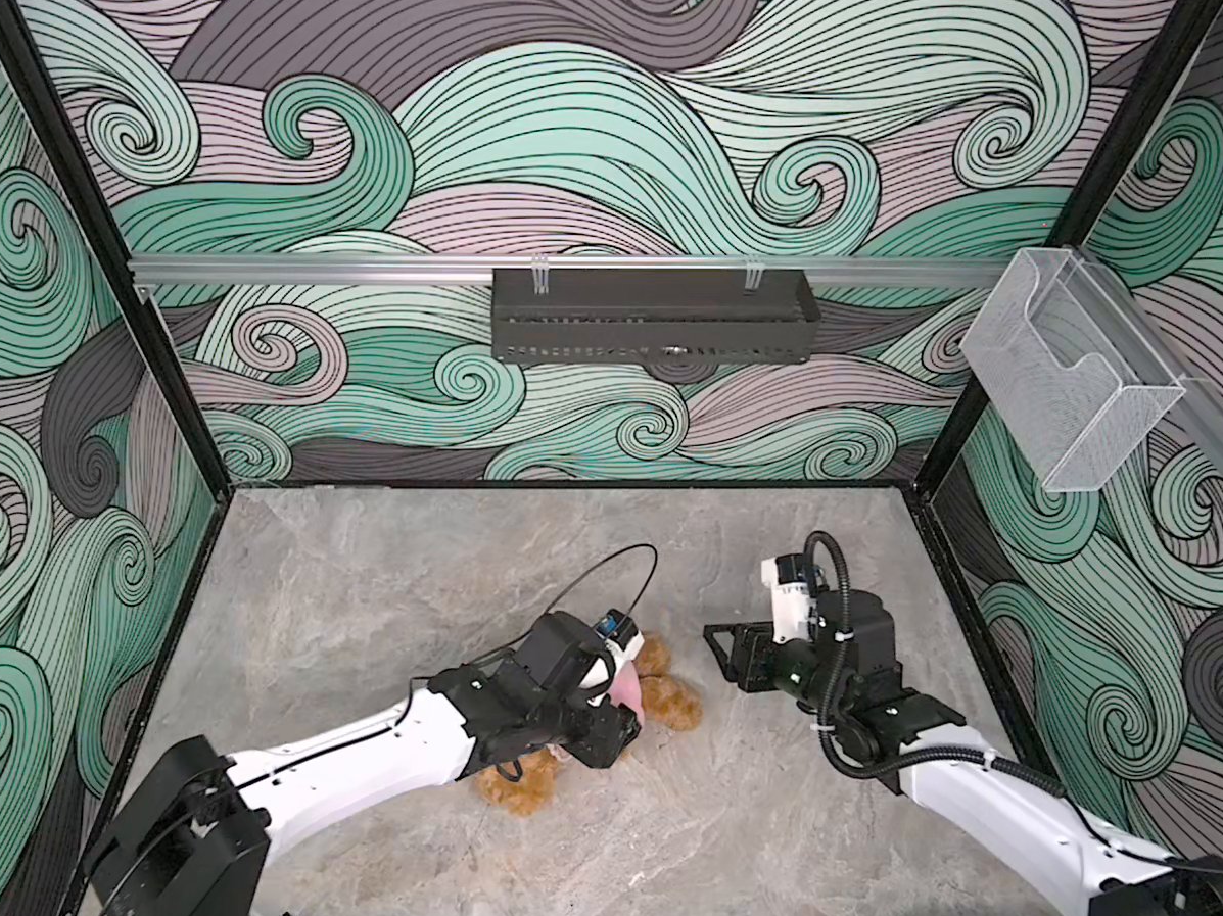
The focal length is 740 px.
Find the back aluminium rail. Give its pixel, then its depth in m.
(140, 269), 0.960 m
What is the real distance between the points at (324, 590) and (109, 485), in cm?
30.9
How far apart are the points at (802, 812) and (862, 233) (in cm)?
72.7
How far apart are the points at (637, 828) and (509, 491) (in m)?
0.575
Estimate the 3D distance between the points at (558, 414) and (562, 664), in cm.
60.6
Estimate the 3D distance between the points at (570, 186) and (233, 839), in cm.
80.1
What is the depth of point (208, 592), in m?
1.110
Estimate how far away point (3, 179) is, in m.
0.779
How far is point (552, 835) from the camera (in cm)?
86.8
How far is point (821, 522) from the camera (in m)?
1.191
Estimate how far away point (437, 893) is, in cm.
82.8
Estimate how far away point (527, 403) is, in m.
1.156
